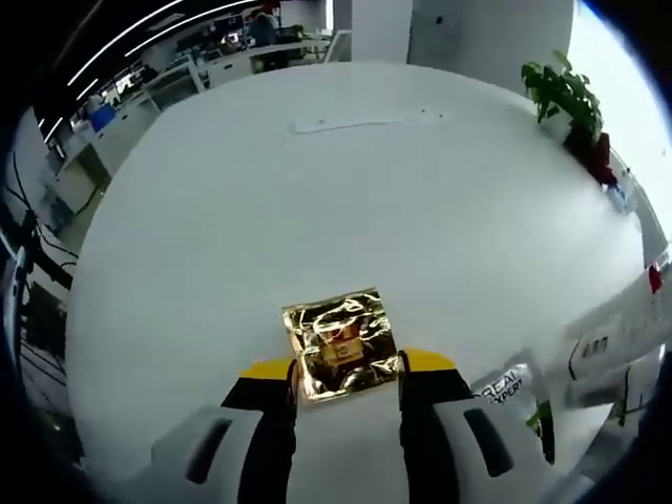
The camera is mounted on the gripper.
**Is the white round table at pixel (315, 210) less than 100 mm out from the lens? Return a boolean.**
False

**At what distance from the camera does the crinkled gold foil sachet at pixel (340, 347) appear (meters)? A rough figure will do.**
About 0.12 m

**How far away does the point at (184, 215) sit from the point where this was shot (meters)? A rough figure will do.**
About 0.20 m

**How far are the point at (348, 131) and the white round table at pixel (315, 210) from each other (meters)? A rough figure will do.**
About 0.16 m

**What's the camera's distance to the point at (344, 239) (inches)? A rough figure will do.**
About 7 in

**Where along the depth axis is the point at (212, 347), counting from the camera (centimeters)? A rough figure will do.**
About 13 cm

